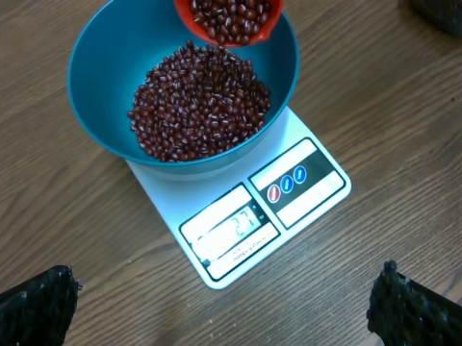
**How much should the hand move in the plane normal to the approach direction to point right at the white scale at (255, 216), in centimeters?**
right 2.4 cm, down 7.7 cm

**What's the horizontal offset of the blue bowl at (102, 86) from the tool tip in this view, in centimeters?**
left 10.3 cm

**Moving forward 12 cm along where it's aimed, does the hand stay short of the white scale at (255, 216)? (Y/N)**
Y

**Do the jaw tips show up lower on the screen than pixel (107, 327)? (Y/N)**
N

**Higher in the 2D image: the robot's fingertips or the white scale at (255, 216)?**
the white scale at (255, 216)

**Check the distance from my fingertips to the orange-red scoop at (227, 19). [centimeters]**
15.2 cm

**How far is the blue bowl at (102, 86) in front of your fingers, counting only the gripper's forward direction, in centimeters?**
19.1 cm

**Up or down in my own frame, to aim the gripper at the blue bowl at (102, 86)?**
up

